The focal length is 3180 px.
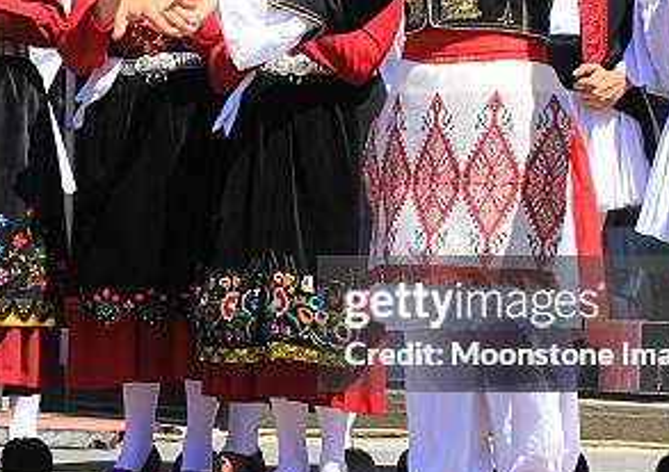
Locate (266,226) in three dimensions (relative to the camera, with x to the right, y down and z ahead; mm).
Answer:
(-223, -30, 10370)

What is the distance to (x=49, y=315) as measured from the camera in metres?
10.6

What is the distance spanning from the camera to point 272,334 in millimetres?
10278

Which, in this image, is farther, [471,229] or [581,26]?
[581,26]

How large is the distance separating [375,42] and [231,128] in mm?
604

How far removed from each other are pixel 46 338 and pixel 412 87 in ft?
10.1

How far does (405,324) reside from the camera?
8016 millimetres

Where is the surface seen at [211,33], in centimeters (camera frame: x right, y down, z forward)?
(-40, -66, 1035)

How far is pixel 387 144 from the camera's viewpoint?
8.07m

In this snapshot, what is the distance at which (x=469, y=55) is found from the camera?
7.89 m

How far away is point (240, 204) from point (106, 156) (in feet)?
1.80

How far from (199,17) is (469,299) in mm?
1046

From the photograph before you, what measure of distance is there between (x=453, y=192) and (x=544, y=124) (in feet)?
0.93

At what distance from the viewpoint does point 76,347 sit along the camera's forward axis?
10.7 metres

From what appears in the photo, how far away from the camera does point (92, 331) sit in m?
10.6

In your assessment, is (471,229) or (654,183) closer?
(471,229)

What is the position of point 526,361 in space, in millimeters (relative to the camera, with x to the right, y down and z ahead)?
(471, 308, 7847)

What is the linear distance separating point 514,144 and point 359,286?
94.0 inches

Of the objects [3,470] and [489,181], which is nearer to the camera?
[489,181]

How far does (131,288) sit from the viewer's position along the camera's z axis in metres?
10.6

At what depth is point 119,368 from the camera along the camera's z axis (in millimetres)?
10571
